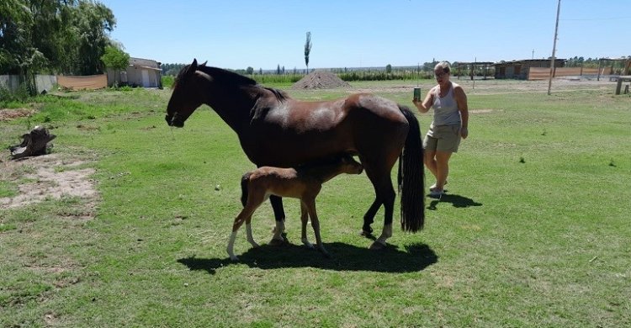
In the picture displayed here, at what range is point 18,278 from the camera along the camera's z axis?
13.8 feet

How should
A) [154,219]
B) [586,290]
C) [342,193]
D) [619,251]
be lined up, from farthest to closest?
[342,193] > [154,219] > [619,251] > [586,290]

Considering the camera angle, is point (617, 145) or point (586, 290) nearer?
point (586, 290)

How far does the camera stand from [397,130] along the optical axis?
15.4 ft

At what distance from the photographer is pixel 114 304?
3768 mm

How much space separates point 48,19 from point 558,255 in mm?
30577

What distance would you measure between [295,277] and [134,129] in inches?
468

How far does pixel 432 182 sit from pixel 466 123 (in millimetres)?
1765

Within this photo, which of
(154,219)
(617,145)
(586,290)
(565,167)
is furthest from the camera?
(617,145)

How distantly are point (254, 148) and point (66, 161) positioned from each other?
21.7ft

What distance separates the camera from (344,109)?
486 cm

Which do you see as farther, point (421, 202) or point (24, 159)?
point (24, 159)

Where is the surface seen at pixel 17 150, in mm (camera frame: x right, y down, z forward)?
(-6764, -296, 9977)

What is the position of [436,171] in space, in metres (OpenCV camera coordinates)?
(1.98, 0.12, 7.20)

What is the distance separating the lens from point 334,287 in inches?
159

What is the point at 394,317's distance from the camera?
11.6 feet

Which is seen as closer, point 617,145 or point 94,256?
point 94,256

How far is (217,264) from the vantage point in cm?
462

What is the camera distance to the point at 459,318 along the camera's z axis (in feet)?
11.5

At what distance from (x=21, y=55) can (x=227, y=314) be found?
96.0 feet

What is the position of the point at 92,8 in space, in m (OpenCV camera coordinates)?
(-20.74, -14.47, 41.00)

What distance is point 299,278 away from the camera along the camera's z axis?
4211 mm

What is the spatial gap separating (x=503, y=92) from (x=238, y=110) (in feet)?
96.9
